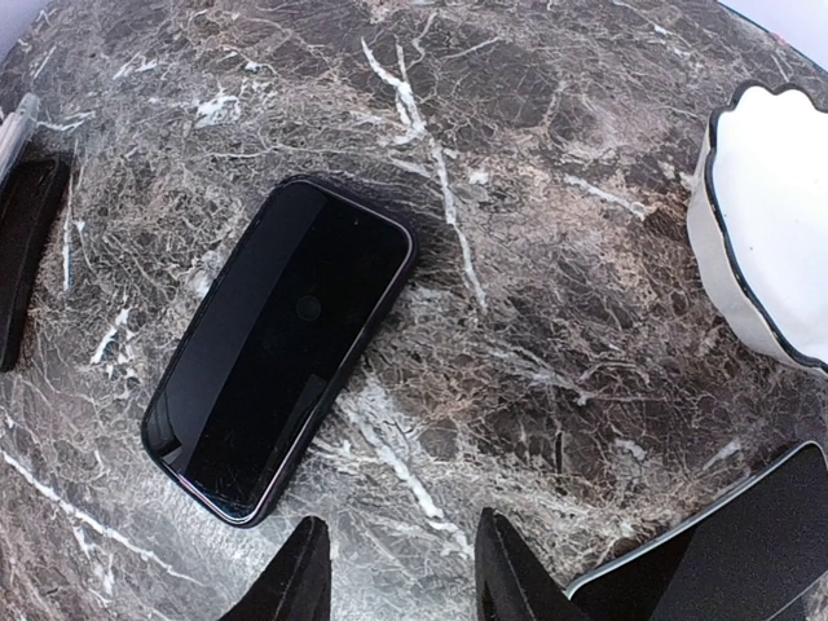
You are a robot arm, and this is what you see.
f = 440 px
Seen from the wrist camera, the phone is offset from the fingertips by 2.0 inches to the left.
For the arm to point straight at the white scalloped bowl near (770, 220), its up/down shift in the gripper's own frame is 2.4 inches up.
To be in line with the white scalloped bowl, the fingertips should slide 6.5 inches to the right.
